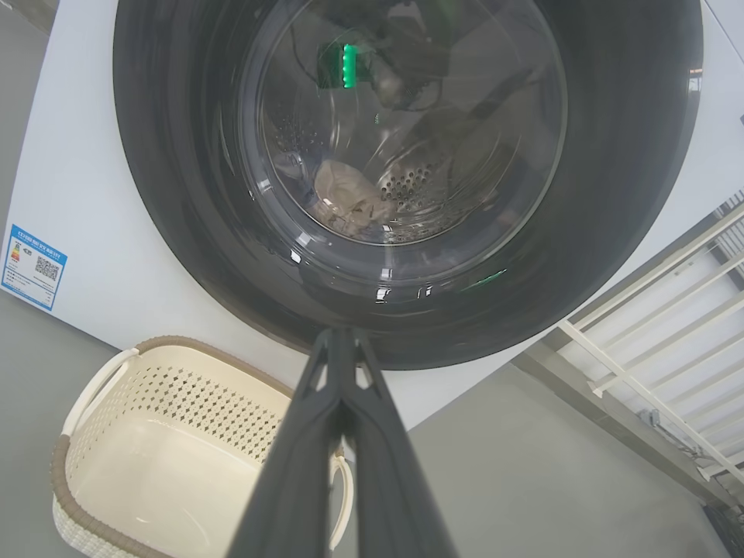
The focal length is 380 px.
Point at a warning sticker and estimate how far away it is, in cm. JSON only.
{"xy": [33, 262], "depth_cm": 43.7}
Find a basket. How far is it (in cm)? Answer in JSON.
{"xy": [178, 409], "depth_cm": 49.3}
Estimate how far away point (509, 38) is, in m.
0.290
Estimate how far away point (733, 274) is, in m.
1.073
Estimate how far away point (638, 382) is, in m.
1.302
